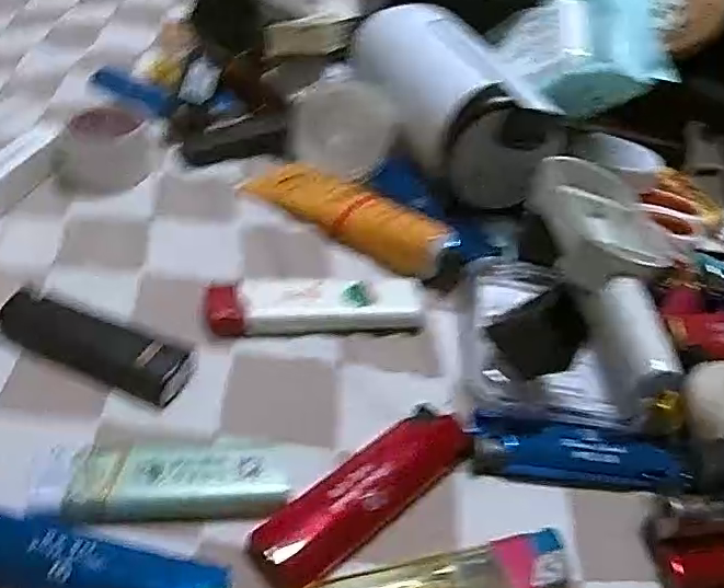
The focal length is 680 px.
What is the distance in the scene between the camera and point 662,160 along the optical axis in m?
0.380

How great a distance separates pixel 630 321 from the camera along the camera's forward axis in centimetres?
23.8

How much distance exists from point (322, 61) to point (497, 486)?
25.5 cm

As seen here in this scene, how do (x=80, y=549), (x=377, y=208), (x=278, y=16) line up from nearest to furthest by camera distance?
(x=80, y=549) → (x=377, y=208) → (x=278, y=16)

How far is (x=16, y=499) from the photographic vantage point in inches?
7.04

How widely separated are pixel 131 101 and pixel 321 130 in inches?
4.65

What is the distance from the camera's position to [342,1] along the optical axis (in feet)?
1.638

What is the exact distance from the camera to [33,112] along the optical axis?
1.120ft

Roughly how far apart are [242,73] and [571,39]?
0.184 m

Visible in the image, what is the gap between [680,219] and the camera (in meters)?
0.322

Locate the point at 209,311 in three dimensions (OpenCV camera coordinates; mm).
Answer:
(-55, 6, 241)

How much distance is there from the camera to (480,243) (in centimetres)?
29.0

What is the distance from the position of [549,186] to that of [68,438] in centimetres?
20.5

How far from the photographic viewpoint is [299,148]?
334 mm

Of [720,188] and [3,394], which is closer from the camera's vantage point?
[3,394]

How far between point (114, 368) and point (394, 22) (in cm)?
23.4

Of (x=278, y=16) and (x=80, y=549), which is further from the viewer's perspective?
(x=278, y=16)

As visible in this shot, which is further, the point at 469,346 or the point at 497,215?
the point at 497,215

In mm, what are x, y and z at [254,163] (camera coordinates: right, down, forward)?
(-53, -67, 333)

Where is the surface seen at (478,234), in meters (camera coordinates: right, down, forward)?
(0.051, -0.027, 0.295)

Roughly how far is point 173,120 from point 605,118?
0.250 metres

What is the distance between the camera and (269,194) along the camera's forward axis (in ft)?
1.012

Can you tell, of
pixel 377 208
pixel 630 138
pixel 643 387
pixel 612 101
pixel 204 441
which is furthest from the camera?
pixel 630 138
